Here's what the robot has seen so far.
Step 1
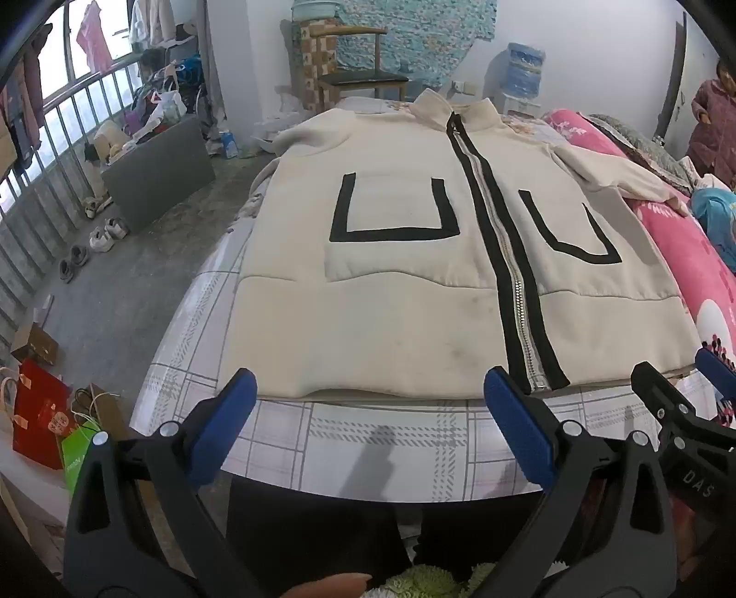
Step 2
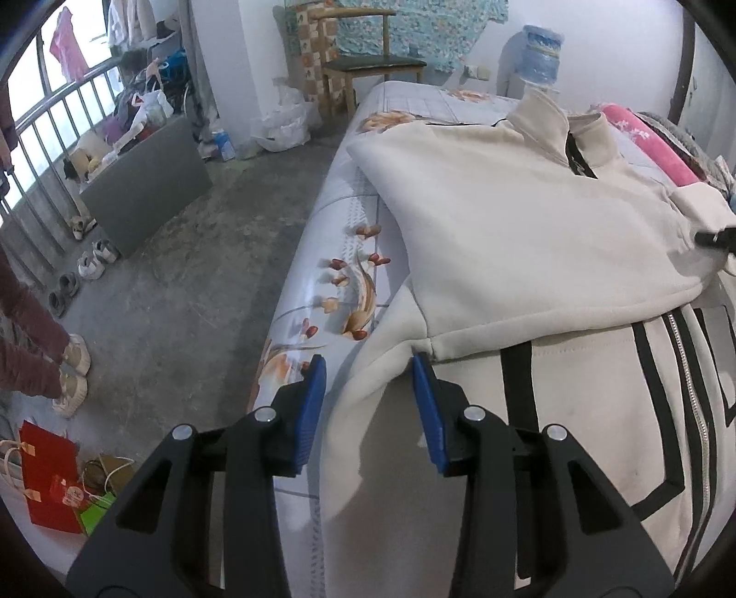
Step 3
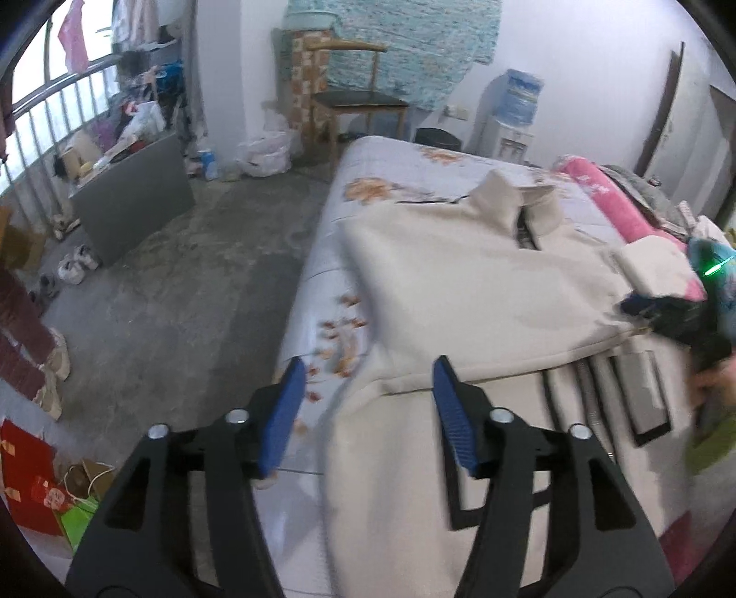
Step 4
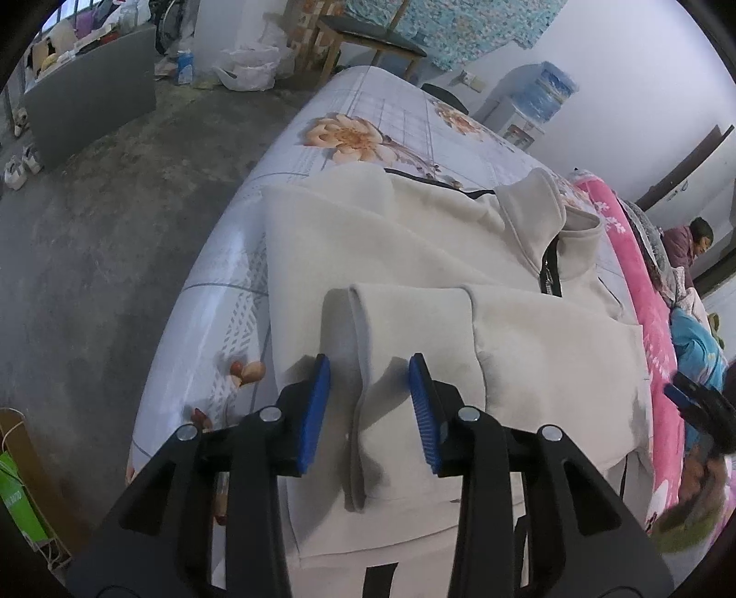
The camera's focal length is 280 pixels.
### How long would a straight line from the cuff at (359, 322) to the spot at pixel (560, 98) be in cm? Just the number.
183.9

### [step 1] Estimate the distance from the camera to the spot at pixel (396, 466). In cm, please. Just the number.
14.7

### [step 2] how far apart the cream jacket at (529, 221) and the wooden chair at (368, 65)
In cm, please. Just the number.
119.4

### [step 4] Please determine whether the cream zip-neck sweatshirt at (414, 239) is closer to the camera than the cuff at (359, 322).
no

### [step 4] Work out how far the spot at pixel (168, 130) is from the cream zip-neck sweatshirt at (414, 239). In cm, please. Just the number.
109.4

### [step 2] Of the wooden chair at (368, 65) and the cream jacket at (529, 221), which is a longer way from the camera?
wooden chair

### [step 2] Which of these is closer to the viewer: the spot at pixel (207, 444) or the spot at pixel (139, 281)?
spot at pixel (207, 444)

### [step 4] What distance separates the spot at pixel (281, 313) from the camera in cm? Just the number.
12.0

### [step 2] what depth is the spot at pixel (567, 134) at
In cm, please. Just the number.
24.0

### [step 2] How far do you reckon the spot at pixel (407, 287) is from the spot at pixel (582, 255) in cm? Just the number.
12.5

